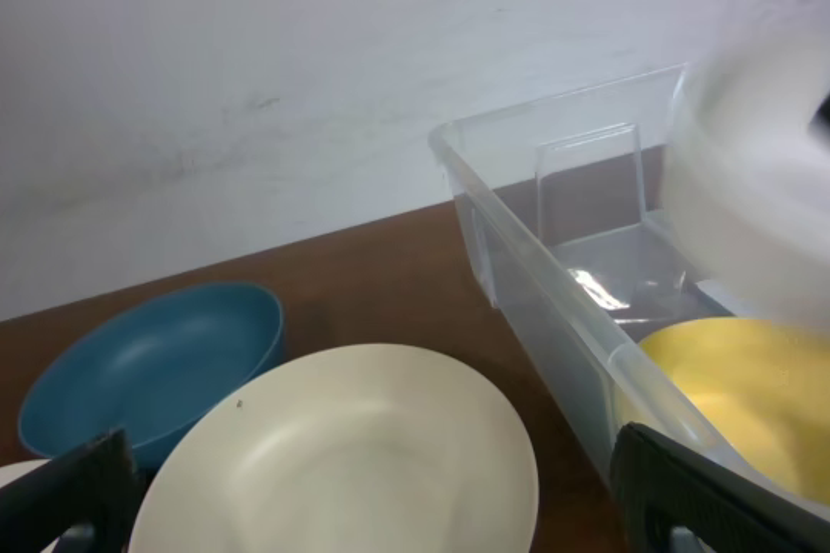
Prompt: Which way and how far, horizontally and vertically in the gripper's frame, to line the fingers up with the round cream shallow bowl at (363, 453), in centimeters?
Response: left: 1.0 cm; down: 16.5 cm

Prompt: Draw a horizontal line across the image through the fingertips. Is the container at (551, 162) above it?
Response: yes

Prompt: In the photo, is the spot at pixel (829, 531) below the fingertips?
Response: yes

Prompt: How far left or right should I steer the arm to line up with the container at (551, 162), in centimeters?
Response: right: 15.0 cm

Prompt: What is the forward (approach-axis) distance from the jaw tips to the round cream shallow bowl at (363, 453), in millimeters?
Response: around 161 mm

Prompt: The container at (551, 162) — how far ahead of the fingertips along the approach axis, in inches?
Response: around 14.6 in

